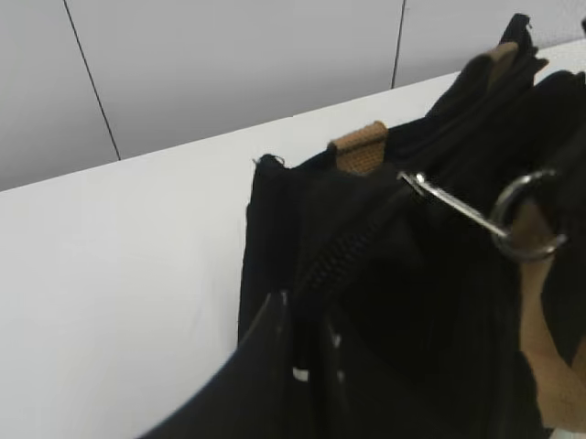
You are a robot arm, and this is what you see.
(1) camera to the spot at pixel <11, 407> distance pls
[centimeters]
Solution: That's 31.0cm.
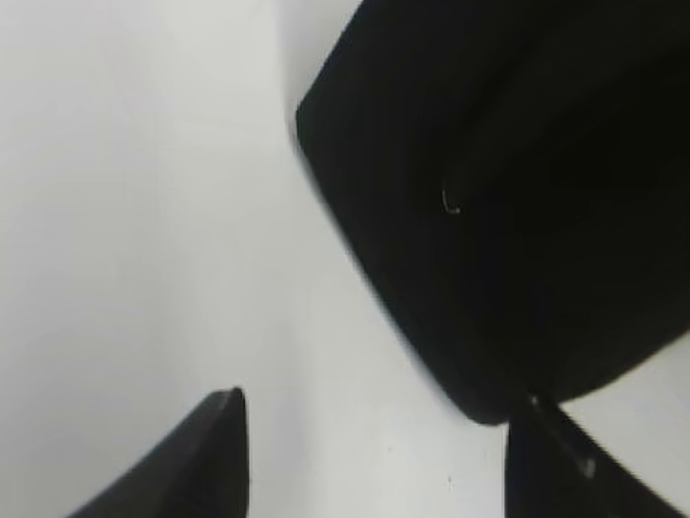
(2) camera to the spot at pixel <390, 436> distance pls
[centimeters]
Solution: That's 28.3cm.
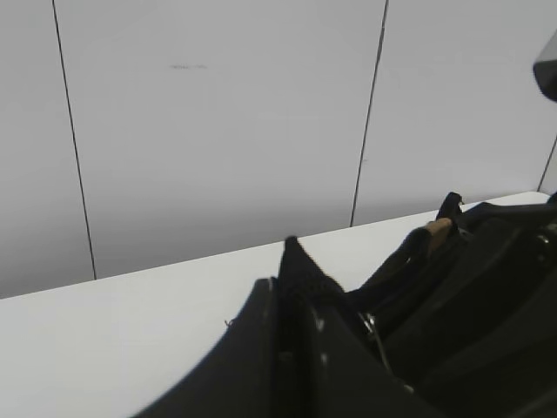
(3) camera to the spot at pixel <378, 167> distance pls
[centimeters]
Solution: That's 68.6cm.
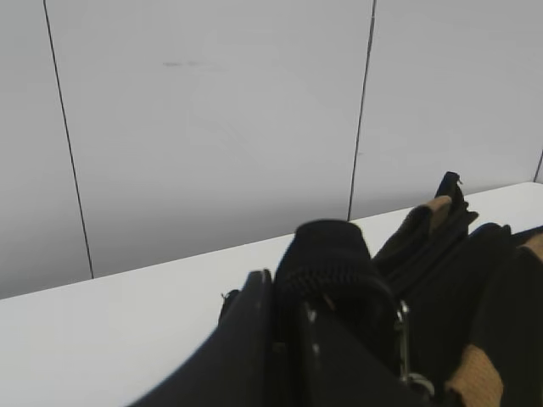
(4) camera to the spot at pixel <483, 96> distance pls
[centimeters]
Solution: That's 70.1cm.
